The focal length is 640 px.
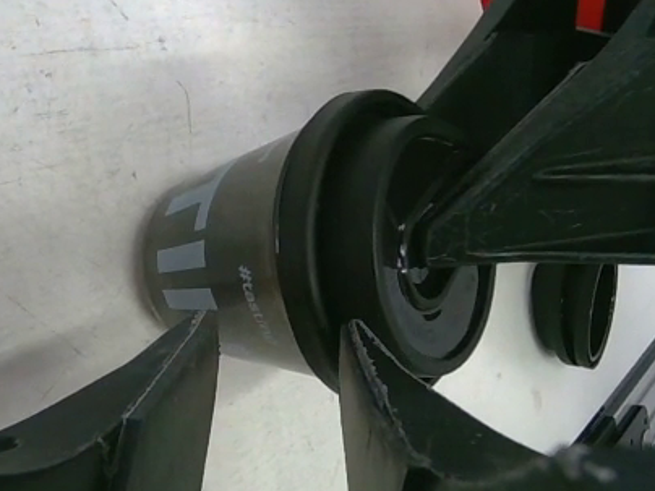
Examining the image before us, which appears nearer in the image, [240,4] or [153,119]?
[153,119]

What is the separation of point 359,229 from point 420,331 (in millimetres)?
36

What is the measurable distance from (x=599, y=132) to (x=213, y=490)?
7.32 inches

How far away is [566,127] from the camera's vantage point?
165 mm

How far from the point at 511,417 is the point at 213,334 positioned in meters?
0.329

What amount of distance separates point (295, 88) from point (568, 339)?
26.3 cm

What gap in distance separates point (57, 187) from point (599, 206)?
0.167m

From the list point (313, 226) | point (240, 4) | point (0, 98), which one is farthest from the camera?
point (240, 4)

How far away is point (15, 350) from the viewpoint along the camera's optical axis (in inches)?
7.63

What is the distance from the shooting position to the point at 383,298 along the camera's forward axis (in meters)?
0.149

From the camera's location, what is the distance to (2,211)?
0.194 meters

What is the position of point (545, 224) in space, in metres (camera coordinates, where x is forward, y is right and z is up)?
(0.176, 0.059, 0.006)

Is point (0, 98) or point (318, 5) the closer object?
point (0, 98)

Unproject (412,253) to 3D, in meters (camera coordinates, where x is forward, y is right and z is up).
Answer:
(0.169, 0.022, -0.002)

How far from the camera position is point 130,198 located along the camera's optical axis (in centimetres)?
22.8

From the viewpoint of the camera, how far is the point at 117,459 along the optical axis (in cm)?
7.2

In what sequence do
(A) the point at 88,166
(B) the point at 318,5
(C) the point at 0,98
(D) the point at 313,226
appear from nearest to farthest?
(D) the point at 313,226 < (C) the point at 0,98 < (A) the point at 88,166 < (B) the point at 318,5

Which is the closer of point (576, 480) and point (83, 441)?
point (576, 480)

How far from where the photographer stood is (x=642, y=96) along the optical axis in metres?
0.167

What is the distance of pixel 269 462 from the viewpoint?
10.53 inches

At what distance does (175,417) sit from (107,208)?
137 millimetres

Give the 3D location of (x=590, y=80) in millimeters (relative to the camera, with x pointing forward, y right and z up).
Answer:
(163, 66, 41)

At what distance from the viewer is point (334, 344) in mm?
155
